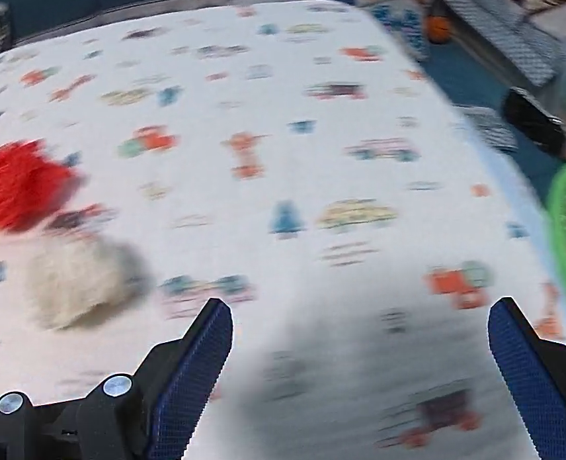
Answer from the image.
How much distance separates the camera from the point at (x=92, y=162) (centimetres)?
29.7 cm.
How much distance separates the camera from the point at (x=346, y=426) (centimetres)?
18.5 cm.
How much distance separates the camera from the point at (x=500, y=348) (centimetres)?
9.8 cm.
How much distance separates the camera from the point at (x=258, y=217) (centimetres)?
26.5 cm.
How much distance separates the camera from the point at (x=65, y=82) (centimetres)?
37.1 cm.
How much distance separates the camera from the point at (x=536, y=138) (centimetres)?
75.9 cm.
